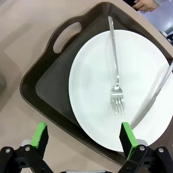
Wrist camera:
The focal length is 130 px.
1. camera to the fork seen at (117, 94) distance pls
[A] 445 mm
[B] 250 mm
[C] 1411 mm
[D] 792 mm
[B] 250 mm
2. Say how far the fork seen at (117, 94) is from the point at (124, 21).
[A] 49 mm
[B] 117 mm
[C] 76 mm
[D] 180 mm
[D] 180 mm
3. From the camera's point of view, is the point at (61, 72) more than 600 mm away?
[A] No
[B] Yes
[A] No
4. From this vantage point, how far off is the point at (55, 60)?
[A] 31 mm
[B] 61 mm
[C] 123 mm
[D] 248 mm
[D] 248 mm
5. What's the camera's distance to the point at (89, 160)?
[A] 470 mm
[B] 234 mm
[B] 234 mm
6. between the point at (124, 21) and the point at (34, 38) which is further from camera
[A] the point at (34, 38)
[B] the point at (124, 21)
[B] the point at (124, 21)
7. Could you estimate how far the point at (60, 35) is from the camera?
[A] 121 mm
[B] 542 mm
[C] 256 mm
[C] 256 mm
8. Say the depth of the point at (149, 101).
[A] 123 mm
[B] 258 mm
[B] 258 mm
